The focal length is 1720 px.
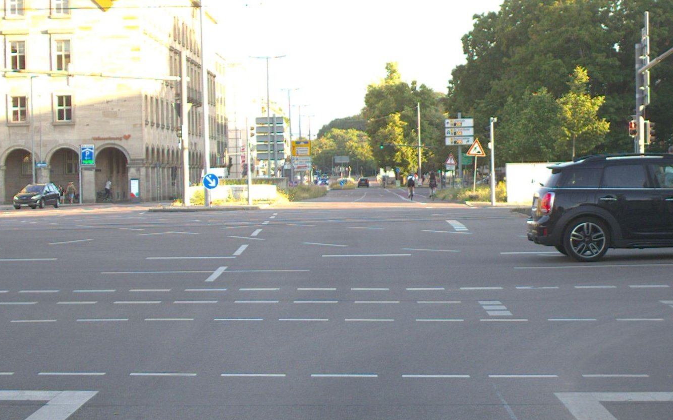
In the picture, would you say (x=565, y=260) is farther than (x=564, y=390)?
Yes

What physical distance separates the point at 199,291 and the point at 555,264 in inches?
249

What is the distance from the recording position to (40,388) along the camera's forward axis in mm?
12522

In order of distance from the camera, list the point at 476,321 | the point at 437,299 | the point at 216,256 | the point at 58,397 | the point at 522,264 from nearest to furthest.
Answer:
the point at 58,397
the point at 476,321
the point at 437,299
the point at 522,264
the point at 216,256

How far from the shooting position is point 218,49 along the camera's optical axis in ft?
213

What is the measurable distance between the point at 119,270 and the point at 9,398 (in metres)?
13.2

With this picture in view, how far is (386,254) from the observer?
2850 cm

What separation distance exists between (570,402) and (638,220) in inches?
559

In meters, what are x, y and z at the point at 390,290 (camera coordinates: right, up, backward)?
(0.68, -1.01, -21.56)

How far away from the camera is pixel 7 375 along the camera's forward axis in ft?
43.5

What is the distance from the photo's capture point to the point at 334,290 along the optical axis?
21.6m

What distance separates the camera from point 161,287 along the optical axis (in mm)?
22452

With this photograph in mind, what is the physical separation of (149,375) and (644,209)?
13.9m

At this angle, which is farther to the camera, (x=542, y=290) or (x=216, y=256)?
(x=216, y=256)

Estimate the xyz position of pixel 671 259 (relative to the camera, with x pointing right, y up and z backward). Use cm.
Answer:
(506, -75, -2595)

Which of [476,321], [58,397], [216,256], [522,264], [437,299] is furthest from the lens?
[216,256]

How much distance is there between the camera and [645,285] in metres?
21.8

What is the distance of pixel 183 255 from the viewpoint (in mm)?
28901

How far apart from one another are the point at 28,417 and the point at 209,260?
16.6 m

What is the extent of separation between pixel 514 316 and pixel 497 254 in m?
10.0

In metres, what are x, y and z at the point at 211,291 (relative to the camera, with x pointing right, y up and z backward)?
(-1.57, -1.02, -21.60)

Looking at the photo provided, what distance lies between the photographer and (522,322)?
17.7 meters

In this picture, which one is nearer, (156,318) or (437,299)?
(156,318)
